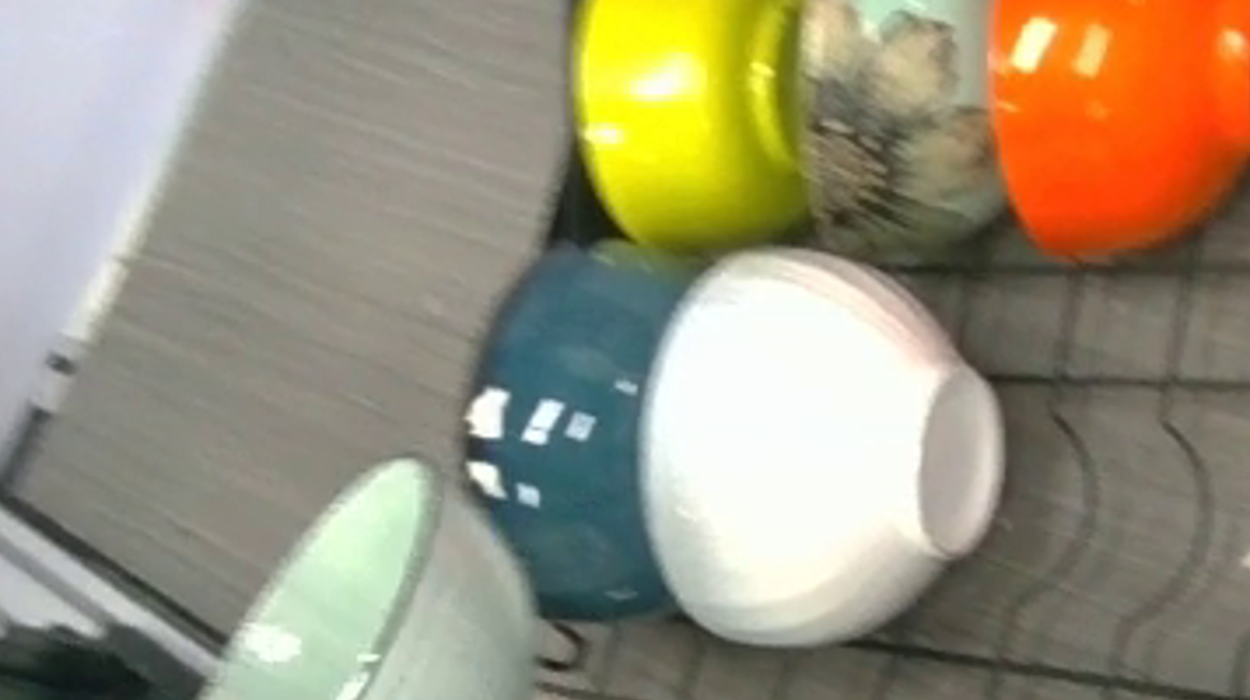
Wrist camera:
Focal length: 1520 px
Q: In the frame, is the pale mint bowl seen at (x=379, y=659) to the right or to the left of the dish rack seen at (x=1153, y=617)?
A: left
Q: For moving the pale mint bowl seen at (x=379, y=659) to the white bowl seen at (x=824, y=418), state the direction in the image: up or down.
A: up
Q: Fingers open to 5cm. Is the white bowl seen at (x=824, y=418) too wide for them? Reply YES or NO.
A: YES
